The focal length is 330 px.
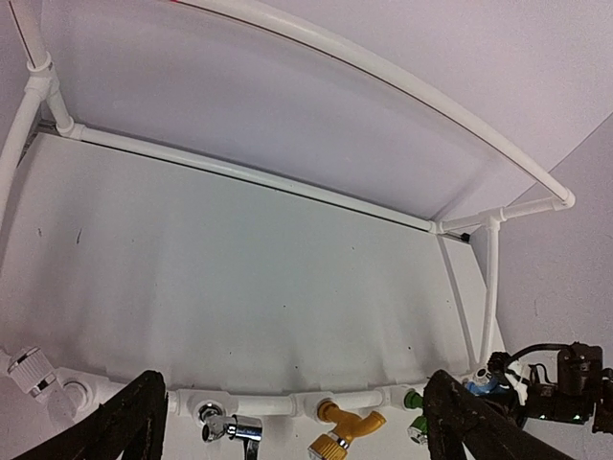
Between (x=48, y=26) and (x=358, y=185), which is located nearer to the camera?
(x=48, y=26)

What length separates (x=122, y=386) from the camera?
30.9cm

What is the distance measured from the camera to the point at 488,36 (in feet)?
1.379

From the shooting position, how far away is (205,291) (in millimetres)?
451

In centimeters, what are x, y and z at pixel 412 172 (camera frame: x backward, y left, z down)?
(-68.7, -25.2, -11.3)

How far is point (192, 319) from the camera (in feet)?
1.368

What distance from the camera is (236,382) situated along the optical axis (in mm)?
393

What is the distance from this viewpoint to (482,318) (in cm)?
71.6

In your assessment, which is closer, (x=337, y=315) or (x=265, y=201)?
(x=337, y=315)

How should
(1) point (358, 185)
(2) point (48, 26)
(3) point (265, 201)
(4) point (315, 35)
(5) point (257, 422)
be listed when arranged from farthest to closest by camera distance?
(1) point (358, 185)
(3) point (265, 201)
(2) point (48, 26)
(5) point (257, 422)
(4) point (315, 35)

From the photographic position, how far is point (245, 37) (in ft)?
1.402

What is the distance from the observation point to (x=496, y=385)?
16.44 inches

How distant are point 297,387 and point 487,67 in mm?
615

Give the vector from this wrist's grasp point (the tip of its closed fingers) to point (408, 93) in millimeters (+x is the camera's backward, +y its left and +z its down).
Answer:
(-210, -113, -186)

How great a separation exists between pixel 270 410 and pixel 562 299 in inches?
29.09

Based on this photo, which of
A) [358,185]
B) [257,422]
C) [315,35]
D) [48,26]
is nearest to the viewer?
[315,35]

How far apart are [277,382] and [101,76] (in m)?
0.555

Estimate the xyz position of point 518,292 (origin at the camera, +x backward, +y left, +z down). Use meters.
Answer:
(-0.740, -0.603, 0.188)

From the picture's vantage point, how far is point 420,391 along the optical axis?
1.589 feet

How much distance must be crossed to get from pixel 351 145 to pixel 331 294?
285 mm

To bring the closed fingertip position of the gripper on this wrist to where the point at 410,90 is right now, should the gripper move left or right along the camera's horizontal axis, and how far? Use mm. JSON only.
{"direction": "right", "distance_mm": 114}

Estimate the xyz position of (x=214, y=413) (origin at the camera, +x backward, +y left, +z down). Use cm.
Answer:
(-30.3, 9.1, 20.4)

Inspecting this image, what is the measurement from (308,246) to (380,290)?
0.548 ft

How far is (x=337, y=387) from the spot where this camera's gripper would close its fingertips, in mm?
413

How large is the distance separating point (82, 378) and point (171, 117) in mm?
439

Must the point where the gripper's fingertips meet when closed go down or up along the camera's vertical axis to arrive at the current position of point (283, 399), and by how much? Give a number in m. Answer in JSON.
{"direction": "down", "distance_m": 0.177}

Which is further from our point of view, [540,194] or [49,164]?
[540,194]
